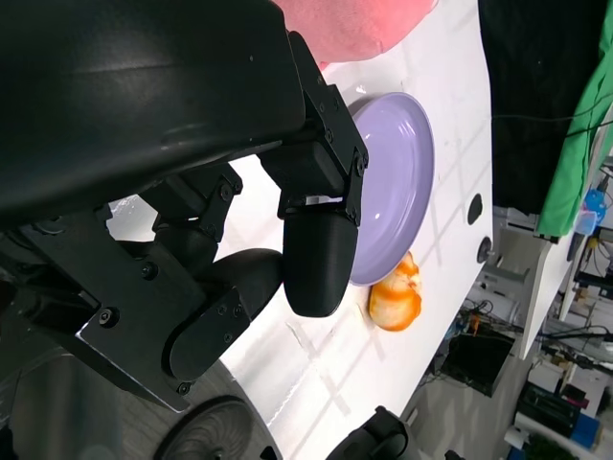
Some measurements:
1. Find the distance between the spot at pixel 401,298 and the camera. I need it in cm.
around 46.6 centimetres
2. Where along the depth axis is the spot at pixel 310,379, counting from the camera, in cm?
around 43.5 centimetres
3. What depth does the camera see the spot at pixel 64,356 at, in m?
around 0.412 metres
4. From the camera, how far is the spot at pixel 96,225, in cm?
around 7.6 centimetres
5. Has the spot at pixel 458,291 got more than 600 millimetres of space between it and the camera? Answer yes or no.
yes
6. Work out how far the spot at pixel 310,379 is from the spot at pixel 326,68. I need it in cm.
around 33.0 centimetres
